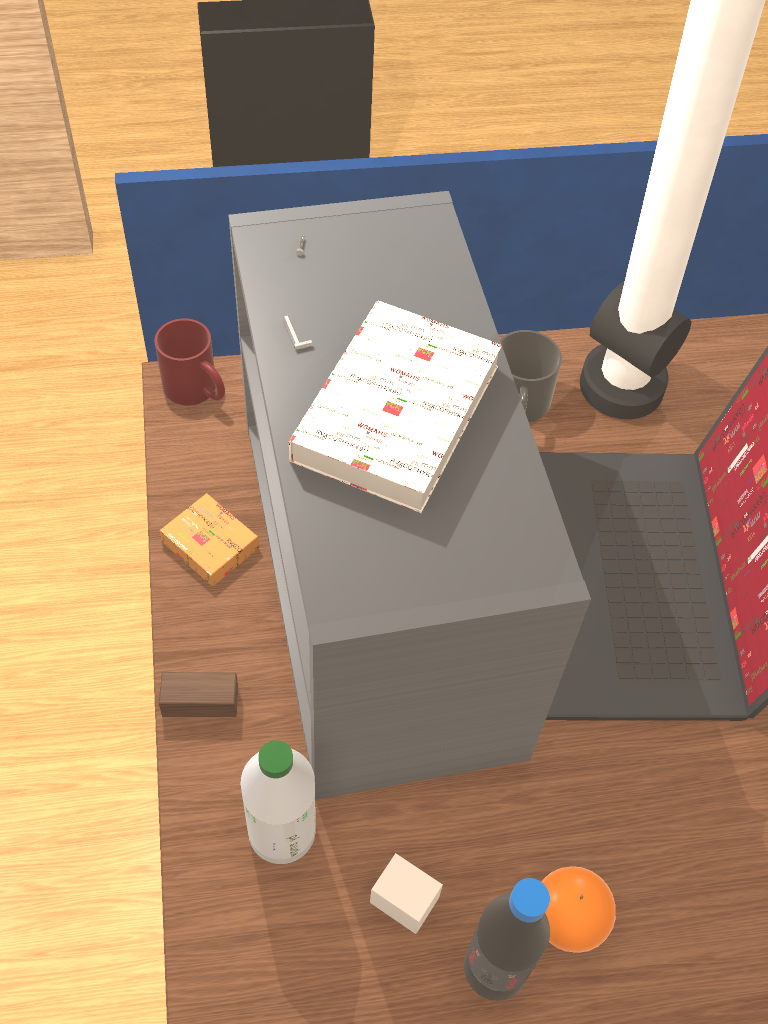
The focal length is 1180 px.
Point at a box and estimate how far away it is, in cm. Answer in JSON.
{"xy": [209, 539], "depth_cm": 134.2}
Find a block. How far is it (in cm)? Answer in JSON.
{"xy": [405, 893], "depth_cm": 111.2}
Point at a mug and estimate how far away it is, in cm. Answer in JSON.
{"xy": [533, 363], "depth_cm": 151.0}
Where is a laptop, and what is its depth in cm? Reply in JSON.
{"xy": [671, 573], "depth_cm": 135.9}
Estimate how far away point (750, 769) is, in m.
1.243
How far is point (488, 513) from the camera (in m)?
1.000
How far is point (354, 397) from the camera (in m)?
1.026
